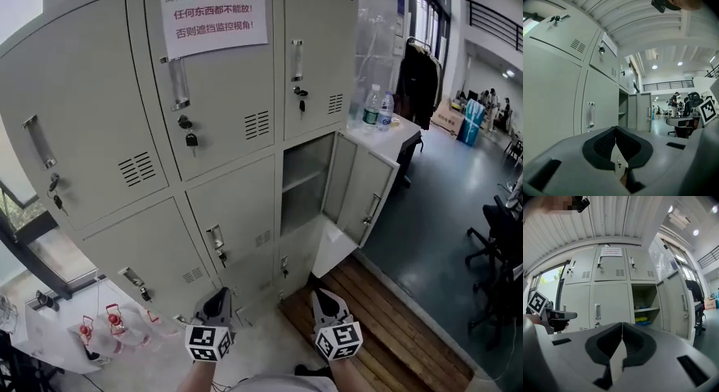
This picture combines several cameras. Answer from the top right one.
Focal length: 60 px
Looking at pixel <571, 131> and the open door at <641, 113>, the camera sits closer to pixel <571, 131>.
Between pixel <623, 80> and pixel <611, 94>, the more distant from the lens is pixel <623, 80>.
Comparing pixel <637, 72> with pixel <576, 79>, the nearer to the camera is pixel <576, 79>.
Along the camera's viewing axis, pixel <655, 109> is 5.076 m out.
